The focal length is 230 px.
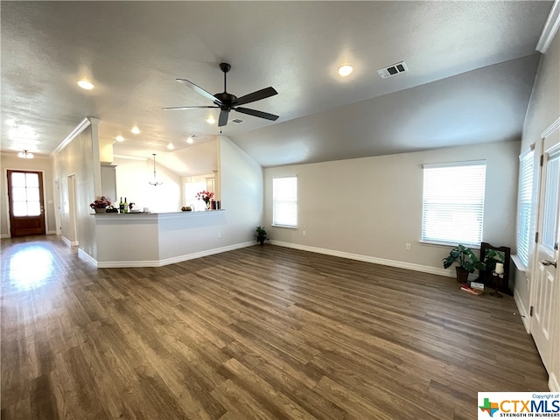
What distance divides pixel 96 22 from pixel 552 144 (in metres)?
4.12

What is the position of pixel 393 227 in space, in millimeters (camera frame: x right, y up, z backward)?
(2368, -375, -4746)

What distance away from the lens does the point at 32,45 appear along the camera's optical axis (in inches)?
89.0

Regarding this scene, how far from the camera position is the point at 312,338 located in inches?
92.0

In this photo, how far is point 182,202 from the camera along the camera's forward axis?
10547 millimetres

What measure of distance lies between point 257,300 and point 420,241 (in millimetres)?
3354

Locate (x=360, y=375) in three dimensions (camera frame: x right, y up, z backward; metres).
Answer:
(0.65, -1.34, -1.84)

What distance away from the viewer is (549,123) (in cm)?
210

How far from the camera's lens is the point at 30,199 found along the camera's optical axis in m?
8.17

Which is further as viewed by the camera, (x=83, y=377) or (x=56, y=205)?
(x=56, y=205)

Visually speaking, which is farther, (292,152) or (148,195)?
(148,195)

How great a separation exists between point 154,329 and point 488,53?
4.61 m

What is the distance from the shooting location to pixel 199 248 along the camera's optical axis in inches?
217

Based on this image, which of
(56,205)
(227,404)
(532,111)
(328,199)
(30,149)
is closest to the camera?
(227,404)

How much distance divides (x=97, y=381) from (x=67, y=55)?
3182mm

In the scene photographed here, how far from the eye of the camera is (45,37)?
2.16m

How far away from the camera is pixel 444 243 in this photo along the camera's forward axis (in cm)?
418

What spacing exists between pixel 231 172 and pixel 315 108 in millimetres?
2989

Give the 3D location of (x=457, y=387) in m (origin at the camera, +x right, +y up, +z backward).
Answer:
(1.35, -1.35, -1.73)

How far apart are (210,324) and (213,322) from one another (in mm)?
42

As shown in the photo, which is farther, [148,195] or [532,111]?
[148,195]

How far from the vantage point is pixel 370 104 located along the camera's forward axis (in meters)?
3.64

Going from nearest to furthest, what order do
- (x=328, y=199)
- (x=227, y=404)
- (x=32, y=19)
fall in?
(x=227, y=404)
(x=32, y=19)
(x=328, y=199)
